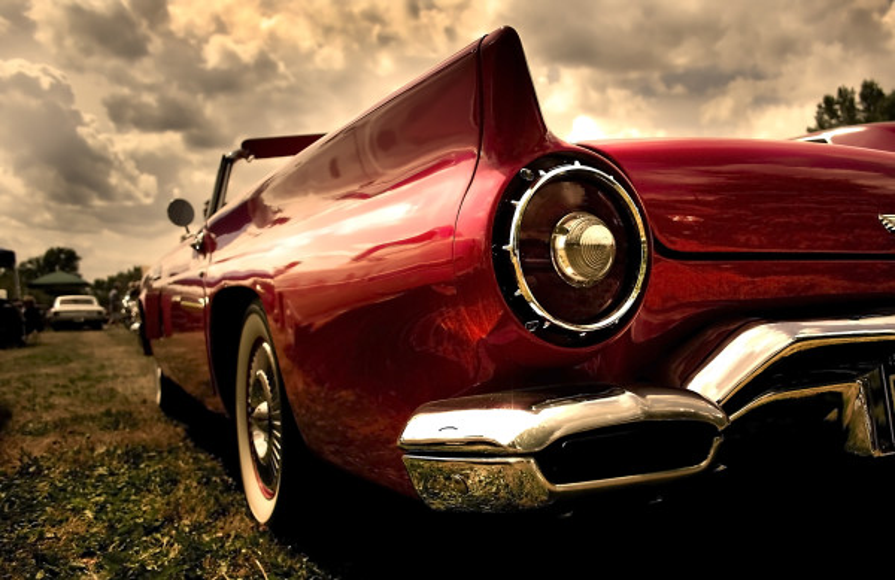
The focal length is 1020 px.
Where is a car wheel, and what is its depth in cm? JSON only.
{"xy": [261, 419], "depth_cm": 257.9}
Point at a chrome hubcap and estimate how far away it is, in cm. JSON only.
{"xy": [264, 418], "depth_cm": 256.3}
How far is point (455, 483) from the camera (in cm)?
167.9
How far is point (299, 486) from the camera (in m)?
2.426
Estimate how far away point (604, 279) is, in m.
1.756
